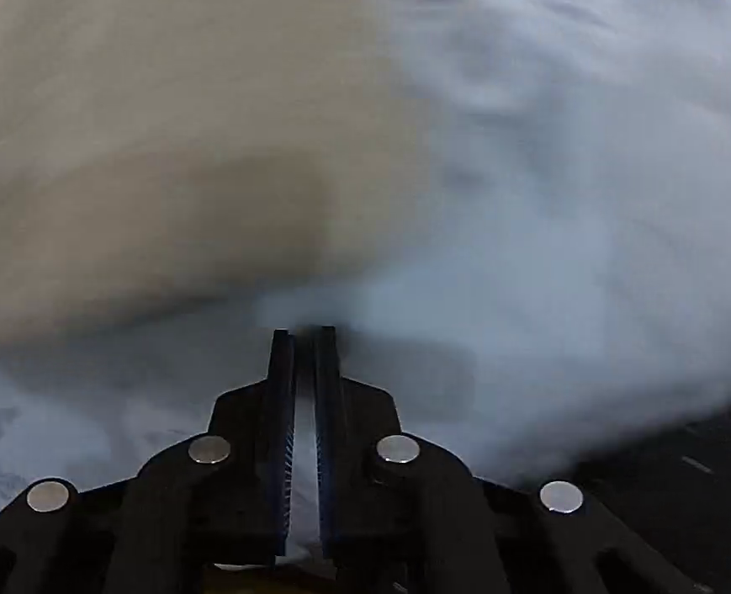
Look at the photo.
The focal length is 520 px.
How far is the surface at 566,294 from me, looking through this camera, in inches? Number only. 5.0
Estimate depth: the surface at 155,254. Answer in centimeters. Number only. 12.8
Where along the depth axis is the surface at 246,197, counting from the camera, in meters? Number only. 0.126
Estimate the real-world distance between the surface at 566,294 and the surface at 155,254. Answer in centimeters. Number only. 10.7
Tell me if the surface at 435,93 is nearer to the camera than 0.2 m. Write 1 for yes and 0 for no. 1
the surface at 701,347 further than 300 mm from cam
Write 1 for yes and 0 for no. 0
